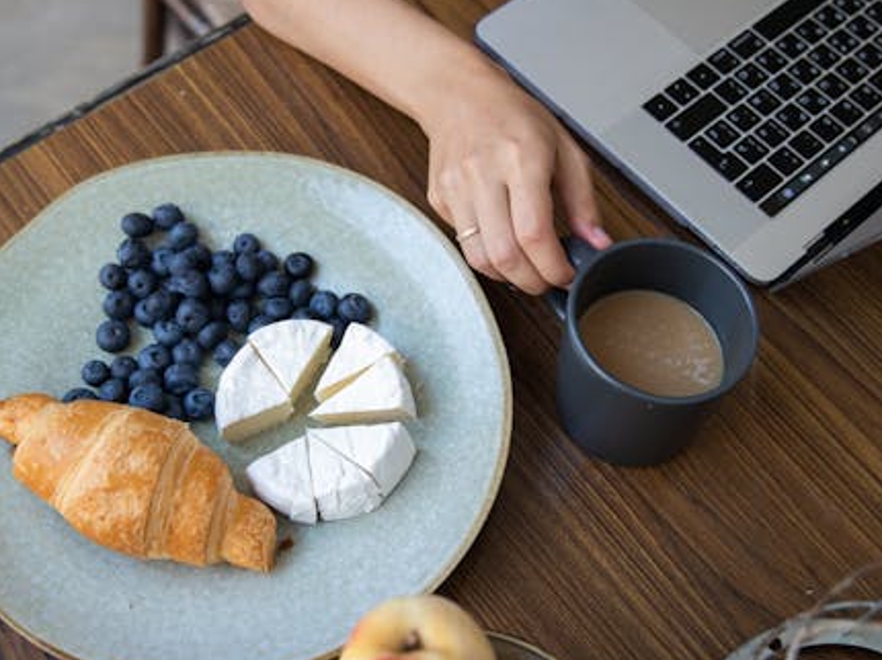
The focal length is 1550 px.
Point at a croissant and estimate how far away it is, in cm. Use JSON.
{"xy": [134, 480], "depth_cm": 69.1}
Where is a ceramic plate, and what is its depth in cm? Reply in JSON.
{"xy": [323, 560], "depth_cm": 71.4}
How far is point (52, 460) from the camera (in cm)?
70.5
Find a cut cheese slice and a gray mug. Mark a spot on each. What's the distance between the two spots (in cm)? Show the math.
Cut cheese slice: pixel (370, 396), depth ≈ 74.1 cm
Gray mug: pixel (628, 404), depth ≈ 69.7 cm
Difference across the image ≈ 11.7 cm
Depth difference = 74.1 − 69.7 = 4.4 cm
Straight-line distance = √(difference across the image² + depth difference²) = √(11.7² + 4.4²) = 12.5 cm
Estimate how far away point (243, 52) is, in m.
0.877
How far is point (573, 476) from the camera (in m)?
0.755
